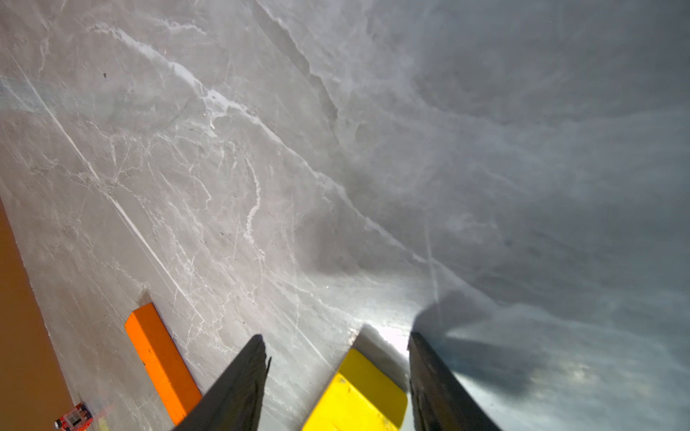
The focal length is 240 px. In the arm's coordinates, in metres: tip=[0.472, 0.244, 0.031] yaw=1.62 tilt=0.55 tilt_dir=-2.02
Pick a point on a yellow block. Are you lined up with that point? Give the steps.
Yellow block: at (362, 403)
Spot straight below the gripper: (355, 324)
Offset right in the picture: about 0.010 m
Offset up in the picture: about -0.020 m
Picture right, in the arm's axes = (cos(yaw), sin(yaw)) = (cos(1.62), sin(1.62)) = (-0.049, 0.999)
Picture up, in the arm's axes = (-sin(yaw), cos(yaw)) = (-0.999, -0.049)
Move = offset right * picture right + offset up * picture up = 0.010 * (-0.049, 0.999) + (-0.020) * (-0.999, -0.049) = (0.019, 0.011) m
New position = tip + move = (0.472, 0.244) + (0.019, 0.011) = (0.491, 0.255) m
Distance to move = sqrt(0.019^2 + 0.011^2) = 0.022 m
Lined up (within 0.02 m)? 0.022 >= 0.02, so no
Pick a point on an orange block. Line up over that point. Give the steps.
Orange block: at (169, 373)
Spot straight below the gripper: (355, 324)
Offset right in the picture: about -0.147 m
Offset up in the picture: about -0.083 m
Picture right, in the arm's axes = (cos(yaw), sin(yaw)) = (cos(1.62), sin(1.62)) = (-0.049, 0.999)
Picture up, in the arm's axes = (-sin(yaw), cos(yaw)) = (-0.999, -0.049)
Move = offset right * picture right + offset up * picture up = -0.147 * (-0.049, 0.999) + (-0.083) * (-0.999, -0.049) = (0.090, -0.143) m
New position = tip + move = (0.472, 0.244) + (0.090, -0.143) = (0.562, 0.101) m
Distance to move = sqrt(0.090^2 + (-0.143)^2) = 0.169 m
Lined up to begin with (within 0.02 m)? 0.169 >= 0.02, so no
